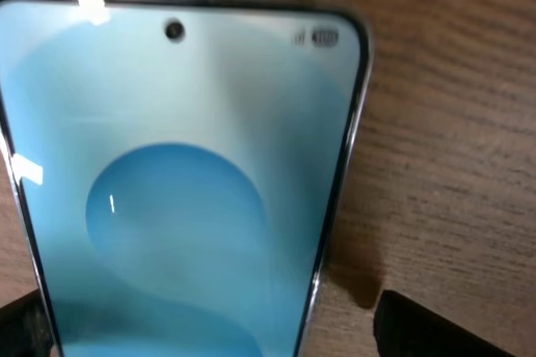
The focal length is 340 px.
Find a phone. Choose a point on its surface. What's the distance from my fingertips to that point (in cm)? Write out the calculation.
Where the fingertips would meet: at (218, 307), depth ≈ 9.5 cm
Phone: at (178, 107), depth ≈ 6.9 cm
Forward = object depth − fingertip depth = 6.9 − 9.5 = -2.6 cm
Right of the fingertips ≈ -0.8 cm
Down from the fingertips ≈ -5.0 cm
Distance = √(forward² + right² + down²) = √((-2.6)² + (-0.8)² + (-5.0)²) = 5.7 cm
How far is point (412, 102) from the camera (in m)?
0.07
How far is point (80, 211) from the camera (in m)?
0.08
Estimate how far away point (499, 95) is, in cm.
7.4
